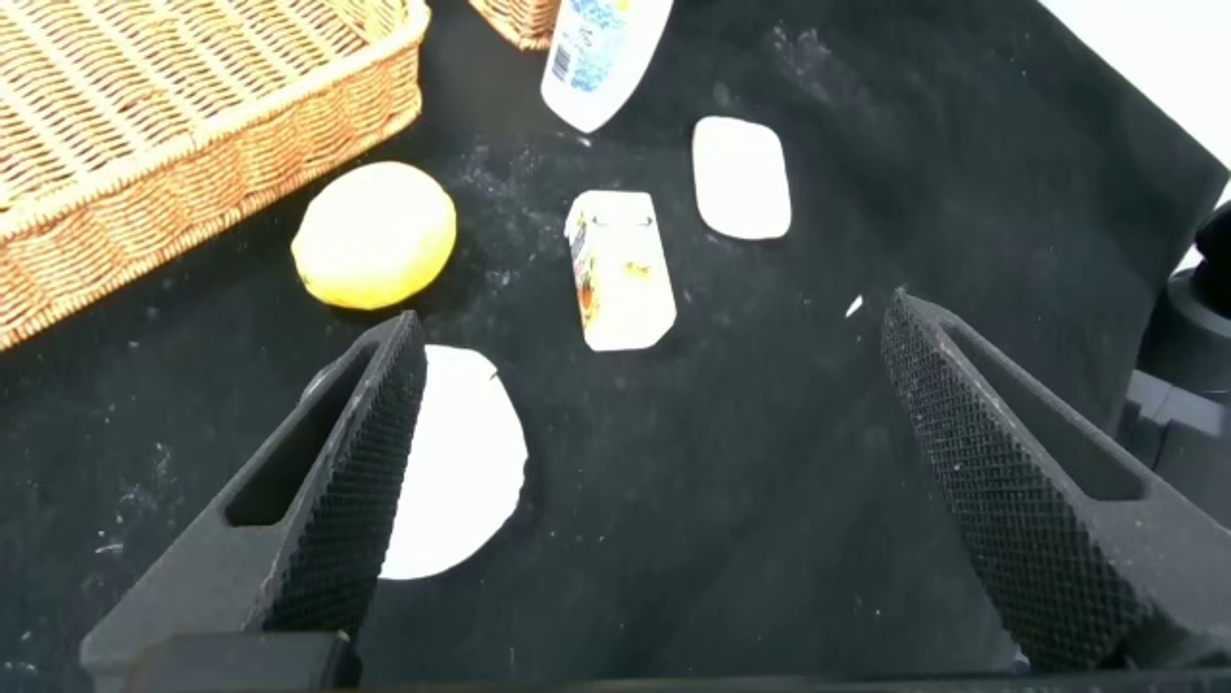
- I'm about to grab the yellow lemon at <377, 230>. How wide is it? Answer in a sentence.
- The physical width of the yellow lemon at <377, 230> comes out to 7.7 centimetres.
